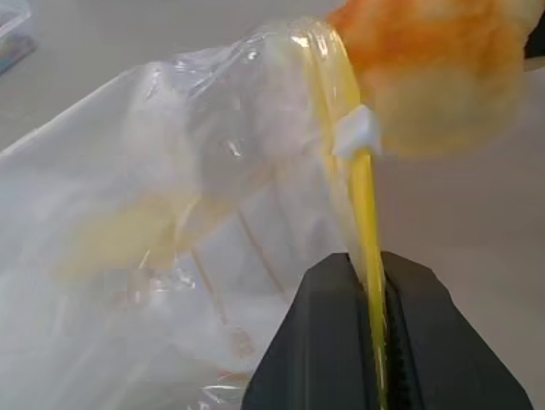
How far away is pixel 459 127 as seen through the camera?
14.2 centimetres

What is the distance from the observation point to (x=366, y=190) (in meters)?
0.087

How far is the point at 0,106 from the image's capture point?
37.8 cm

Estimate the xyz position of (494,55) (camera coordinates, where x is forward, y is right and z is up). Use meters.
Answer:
(0.132, 0.053, 0.036)

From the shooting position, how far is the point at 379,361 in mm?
73

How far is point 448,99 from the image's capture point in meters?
0.137

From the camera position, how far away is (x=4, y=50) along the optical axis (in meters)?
0.407

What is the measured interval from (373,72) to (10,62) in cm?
35.0

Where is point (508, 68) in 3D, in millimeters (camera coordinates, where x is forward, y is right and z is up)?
(133, 57, 33)

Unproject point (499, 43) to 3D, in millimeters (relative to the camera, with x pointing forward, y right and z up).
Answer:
(131, 54, 38)

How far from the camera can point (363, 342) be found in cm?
6.9

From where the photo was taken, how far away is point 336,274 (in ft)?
0.270

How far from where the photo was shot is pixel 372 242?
3.19 inches

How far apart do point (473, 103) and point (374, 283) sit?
78mm
